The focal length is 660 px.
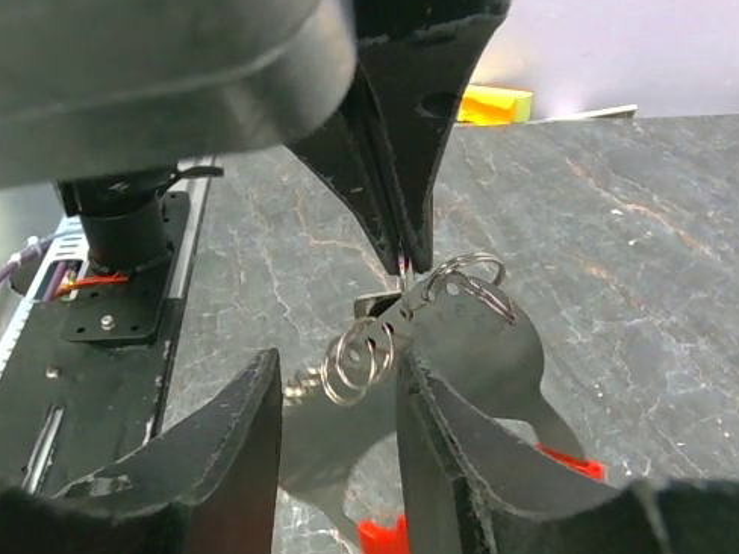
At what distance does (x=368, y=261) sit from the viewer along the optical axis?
1.819 feet

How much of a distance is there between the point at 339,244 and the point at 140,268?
0.554 ft

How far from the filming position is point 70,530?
42 mm

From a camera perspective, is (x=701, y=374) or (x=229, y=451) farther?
(x=701, y=374)

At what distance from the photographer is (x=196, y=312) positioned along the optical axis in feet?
1.651

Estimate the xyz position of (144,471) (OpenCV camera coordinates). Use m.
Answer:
(-0.028, 0.024, 0.080)

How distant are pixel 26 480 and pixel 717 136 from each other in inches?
28.63

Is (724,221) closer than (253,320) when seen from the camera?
No

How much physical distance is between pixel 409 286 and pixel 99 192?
35.5cm

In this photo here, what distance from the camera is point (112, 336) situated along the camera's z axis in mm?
471

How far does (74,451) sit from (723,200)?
1.936 ft

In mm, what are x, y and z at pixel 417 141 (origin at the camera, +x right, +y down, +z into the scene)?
(10, -27, 134)

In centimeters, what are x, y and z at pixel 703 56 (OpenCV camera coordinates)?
(40.1, -26.5, 80.2)

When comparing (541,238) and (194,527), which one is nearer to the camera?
(194,527)

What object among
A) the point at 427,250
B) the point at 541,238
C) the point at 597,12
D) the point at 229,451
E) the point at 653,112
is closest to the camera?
the point at 229,451

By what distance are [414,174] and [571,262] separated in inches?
17.19

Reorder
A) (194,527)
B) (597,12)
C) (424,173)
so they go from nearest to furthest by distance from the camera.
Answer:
(194,527) < (424,173) < (597,12)

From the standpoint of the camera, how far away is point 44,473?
38.8 cm

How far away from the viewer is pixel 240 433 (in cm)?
9.4

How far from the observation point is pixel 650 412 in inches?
16.90

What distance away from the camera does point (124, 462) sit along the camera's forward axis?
8.4 cm

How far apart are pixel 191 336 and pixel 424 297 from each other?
1.104 feet

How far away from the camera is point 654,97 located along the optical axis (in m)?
0.830
